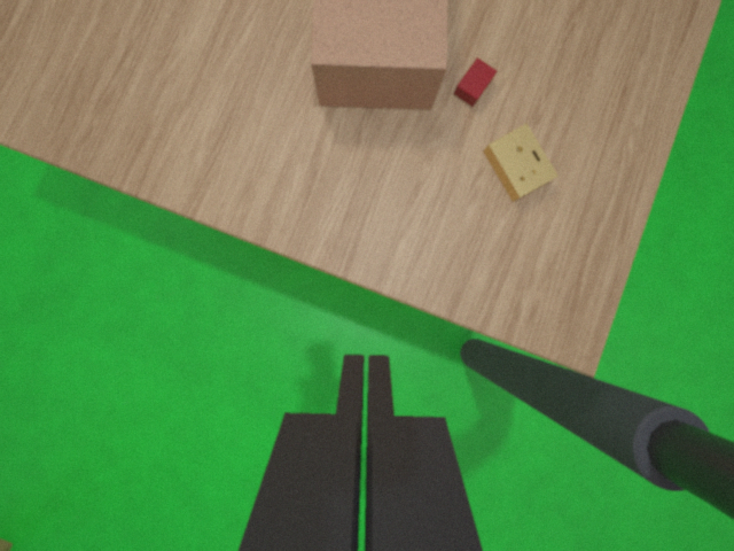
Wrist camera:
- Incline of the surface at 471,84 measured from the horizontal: 0 degrees
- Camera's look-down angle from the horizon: 86 degrees
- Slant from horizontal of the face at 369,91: 90 degrees
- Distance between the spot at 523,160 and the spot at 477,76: 11 centimetres
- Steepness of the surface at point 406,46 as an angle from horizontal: 0 degrees
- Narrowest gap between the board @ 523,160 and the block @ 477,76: 5 centimetres
